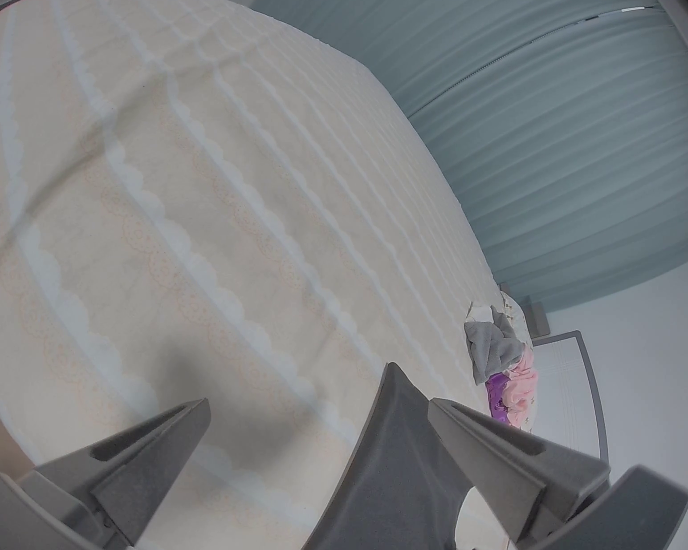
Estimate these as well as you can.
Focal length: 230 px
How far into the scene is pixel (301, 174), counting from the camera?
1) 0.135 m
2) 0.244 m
2)
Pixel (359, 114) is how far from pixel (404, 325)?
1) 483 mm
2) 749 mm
1)
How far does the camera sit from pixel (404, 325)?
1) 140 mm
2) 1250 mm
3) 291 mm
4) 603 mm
3)
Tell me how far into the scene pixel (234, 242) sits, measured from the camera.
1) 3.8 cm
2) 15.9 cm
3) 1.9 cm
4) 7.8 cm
2)
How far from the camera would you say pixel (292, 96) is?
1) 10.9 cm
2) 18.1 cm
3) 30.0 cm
3)
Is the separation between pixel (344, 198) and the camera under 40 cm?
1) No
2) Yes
2)
